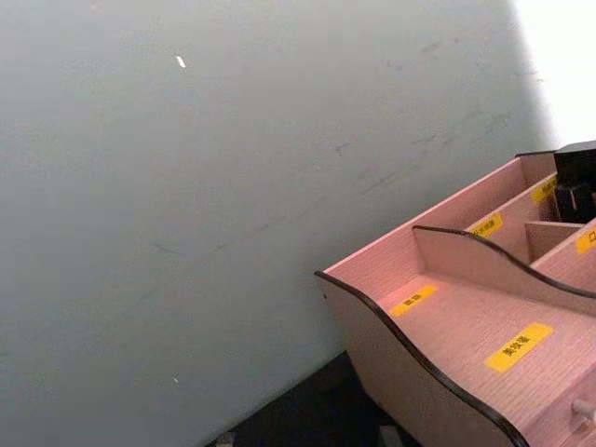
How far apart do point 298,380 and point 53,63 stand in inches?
15.92

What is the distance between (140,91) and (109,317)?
21.4 cm

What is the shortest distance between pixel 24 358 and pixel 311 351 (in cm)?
28.6

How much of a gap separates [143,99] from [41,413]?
31.2 centimetres

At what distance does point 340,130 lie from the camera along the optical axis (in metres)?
0.397

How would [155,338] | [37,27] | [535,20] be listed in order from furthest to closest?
[535,20], [155,338], [37,27]

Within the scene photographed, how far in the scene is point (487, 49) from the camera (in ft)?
1.448

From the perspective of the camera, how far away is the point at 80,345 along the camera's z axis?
34.6 cm

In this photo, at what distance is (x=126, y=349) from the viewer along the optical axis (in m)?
0.362

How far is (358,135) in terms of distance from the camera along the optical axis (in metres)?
0.405

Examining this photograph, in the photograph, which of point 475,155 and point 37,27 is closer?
point 37,27

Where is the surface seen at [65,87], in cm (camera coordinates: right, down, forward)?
(-19.8, -11.1, 30.8)

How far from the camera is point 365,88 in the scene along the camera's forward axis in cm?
39.8

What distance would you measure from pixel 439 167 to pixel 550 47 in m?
0.226

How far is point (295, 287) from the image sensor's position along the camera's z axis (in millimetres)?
412

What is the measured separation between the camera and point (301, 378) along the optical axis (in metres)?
0.438

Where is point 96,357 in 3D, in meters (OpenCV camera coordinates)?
(-0.197, 0.135, 0.353)

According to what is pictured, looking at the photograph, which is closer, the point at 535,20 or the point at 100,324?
the point at 100,324

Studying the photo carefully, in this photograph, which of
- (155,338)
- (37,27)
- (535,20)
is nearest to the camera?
(37,27)

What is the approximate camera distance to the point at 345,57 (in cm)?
38.5

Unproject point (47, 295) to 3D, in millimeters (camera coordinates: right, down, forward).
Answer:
(-229, 71, 330)

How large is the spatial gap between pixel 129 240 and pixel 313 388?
0.263 metres

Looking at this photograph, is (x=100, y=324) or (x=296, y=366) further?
(x=296, y=366)
